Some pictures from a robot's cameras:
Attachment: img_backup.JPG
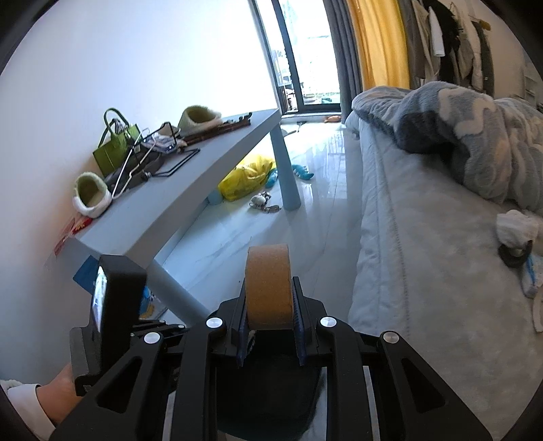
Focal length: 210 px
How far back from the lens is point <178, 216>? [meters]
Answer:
0.336 m.
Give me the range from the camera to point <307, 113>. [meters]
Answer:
1.991 m.
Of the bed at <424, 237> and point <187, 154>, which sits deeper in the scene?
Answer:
Point <187, 154>.
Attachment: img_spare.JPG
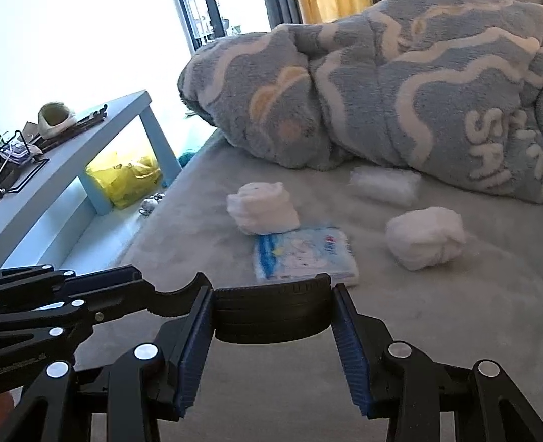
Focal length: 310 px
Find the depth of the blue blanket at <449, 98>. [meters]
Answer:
0.238 m.
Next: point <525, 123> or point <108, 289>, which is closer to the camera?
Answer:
Point <108, 289>.
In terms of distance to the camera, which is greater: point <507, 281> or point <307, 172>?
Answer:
Point <307, 172>.
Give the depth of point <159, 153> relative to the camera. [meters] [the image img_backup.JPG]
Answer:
0.506 m.
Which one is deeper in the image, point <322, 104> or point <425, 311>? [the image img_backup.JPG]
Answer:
Point <322, 104>.
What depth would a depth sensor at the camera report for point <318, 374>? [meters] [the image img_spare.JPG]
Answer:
0.170 m.
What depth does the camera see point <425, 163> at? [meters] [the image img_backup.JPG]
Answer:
0.262 m.
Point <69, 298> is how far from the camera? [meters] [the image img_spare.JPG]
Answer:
0.135 m.
